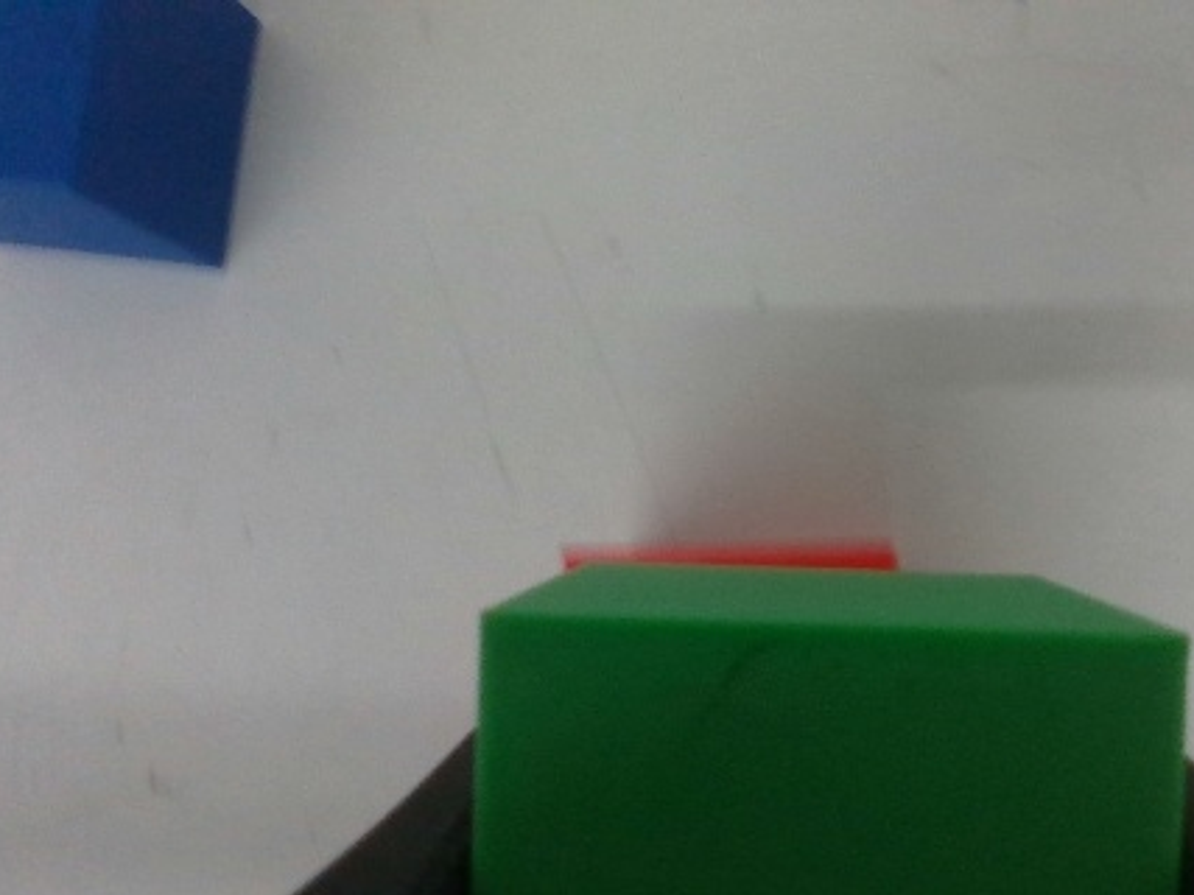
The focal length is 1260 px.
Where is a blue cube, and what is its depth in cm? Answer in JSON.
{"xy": [40, 113], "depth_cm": 19.7}
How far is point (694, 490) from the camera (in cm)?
23.4
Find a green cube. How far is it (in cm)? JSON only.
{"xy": [834, 770], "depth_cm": 9.3}
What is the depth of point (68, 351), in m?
0.246
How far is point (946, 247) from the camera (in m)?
0.237
